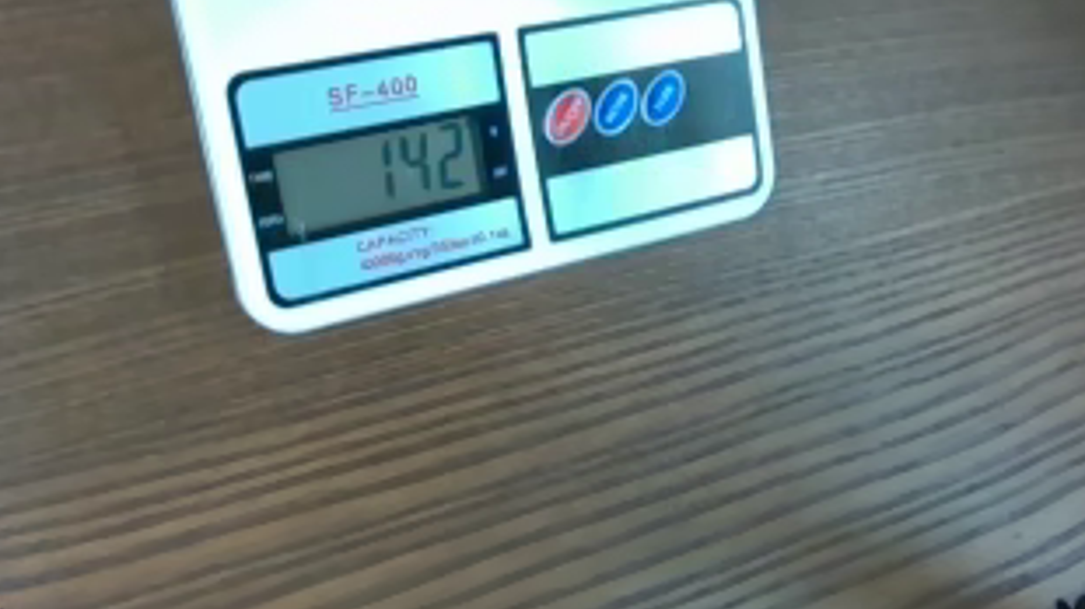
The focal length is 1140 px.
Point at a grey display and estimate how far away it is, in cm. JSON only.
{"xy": [390, 173], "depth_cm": 27.5}
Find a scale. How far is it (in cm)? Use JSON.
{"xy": [481, 92], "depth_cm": 28.2}
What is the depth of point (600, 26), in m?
0.294
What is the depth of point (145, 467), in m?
0.268
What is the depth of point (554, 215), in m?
0.295
